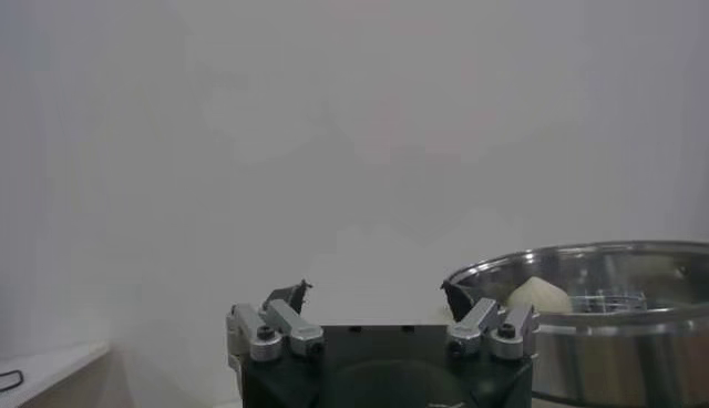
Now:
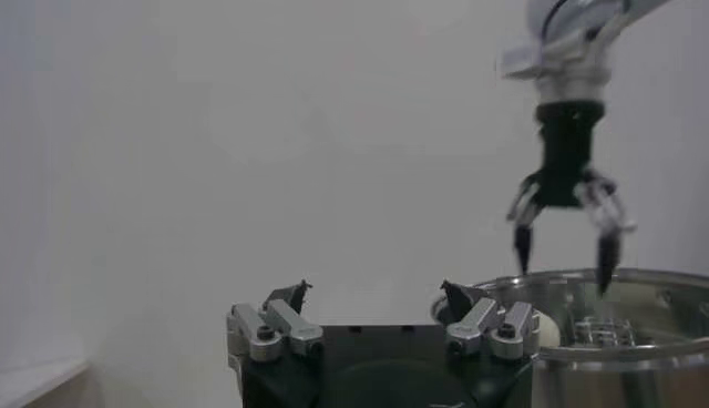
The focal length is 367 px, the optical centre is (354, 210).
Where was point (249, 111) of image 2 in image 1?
[256, 94]
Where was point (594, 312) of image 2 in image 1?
[608, 284]
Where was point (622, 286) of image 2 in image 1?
[637, 258]
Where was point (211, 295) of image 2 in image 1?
[225, 278]
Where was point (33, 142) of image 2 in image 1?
[46, 132]
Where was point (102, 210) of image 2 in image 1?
[116, 197]
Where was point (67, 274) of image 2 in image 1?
[85, 261]
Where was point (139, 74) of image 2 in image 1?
[145, 61]
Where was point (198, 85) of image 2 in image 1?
[205, 70]
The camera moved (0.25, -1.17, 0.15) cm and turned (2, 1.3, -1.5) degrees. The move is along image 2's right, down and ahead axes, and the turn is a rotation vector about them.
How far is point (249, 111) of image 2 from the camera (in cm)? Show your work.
In image 1: (256, 94)
Lens distortion: small
Without the rotation = (256, 94) rotated by (-2, -1.3, 1.5) degrees = (251, 105)
Disparity in y = 105 − 111 = -6 px, too small to triangulate
Depth ≈ 66.6 cm
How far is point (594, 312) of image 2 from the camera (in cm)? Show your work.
In image 1: (608, 284)
Lens distortion: small
Without the rotation = (608, 284) rotated by (-2, -1.3, 1.5) degrees = (596, 303)
Disparity in y = 303 − 312 = -9 px, too small to triangulate
Depth ≈ 49.0 cm
